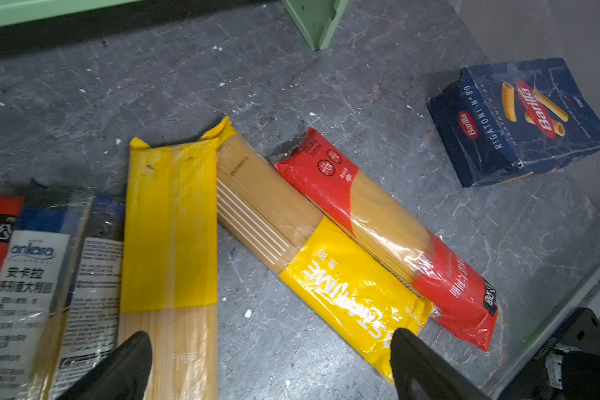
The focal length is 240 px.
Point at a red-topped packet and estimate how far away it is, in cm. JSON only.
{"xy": [319, 170], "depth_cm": 26.1}
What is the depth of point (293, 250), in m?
0.246
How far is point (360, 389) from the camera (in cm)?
24.9
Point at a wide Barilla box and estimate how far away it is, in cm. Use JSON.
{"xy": [516, 120], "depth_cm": 32.3}
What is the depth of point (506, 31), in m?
0.457
